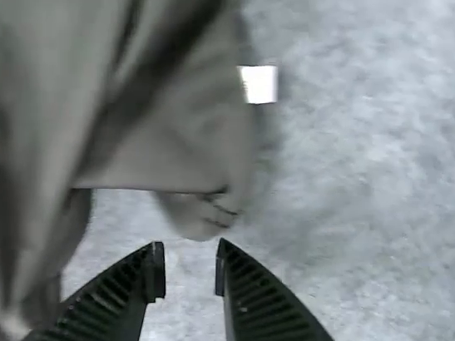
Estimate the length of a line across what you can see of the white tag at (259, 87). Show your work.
Actual size ≈ 1.7 cm
Endpoints: (258, 64), (260, 104)
Size in the image = √((260 - 258)² + (104 - 64)²) = 40 px
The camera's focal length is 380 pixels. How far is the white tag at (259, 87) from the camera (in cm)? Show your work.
Distance from the camera = focal length × actual size / size in the image = 380 × 1.7 / 40 = 16.1 cm
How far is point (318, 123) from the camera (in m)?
0.165
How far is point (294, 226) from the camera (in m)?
0.174
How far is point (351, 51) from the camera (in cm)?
15.9
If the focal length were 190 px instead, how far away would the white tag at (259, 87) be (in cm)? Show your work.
Distance from the camera = focal length × actual size / size in the image = 190 × 1.7 / 40 = 8.1 cm
